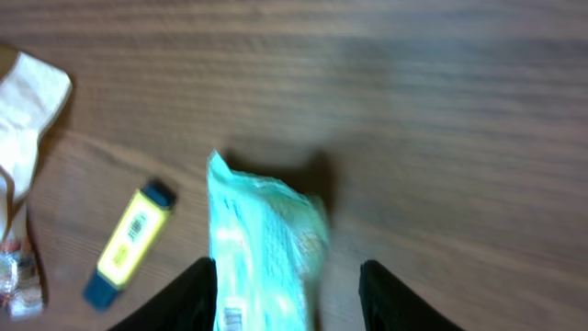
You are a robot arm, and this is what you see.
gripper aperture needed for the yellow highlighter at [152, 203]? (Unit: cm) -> The breadth of the yellow highlighter at [152, 203] is about 2.6 cm.
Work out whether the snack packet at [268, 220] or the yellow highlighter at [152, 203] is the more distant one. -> Given the snack packet at [268, 220] and the yellow highlighter at [152, 203], the farther one from the lens is the yellow highlighter.
